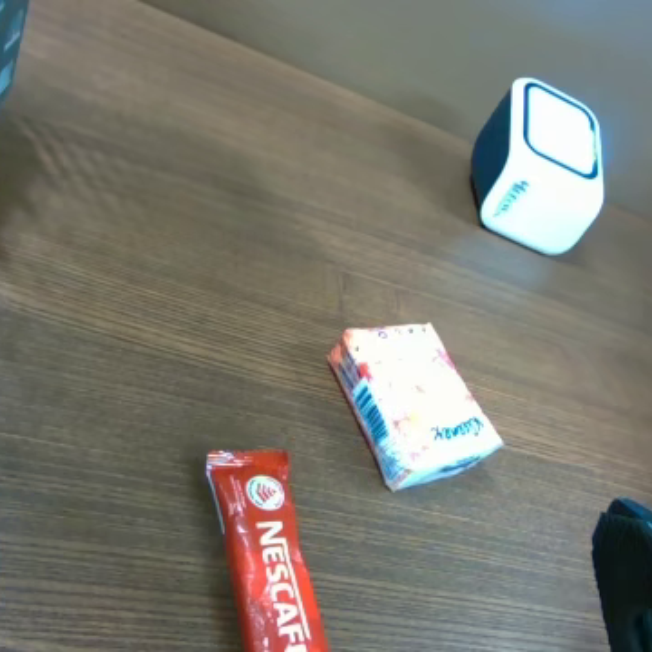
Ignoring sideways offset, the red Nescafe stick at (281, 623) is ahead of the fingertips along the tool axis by 5.6 cm.
